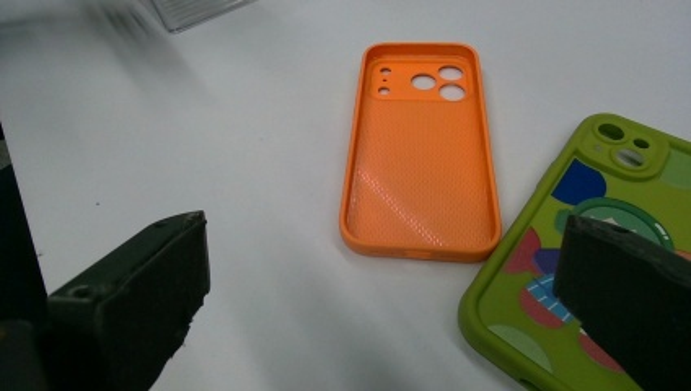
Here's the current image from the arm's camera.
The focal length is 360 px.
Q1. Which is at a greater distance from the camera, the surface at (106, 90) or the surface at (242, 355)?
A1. The more distant is the surface at (106, 90).

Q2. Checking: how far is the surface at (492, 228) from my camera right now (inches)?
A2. Roughly 6.6 inches from the viewpoint.

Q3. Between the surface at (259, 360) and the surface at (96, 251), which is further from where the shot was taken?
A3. The surface at (96, 251) sits farther back.

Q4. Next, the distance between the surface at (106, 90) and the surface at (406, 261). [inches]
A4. I'd say 10.1 inches.

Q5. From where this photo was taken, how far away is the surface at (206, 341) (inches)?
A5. About 6.1 inches.

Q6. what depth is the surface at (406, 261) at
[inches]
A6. Its depth is about 6.6 inches.

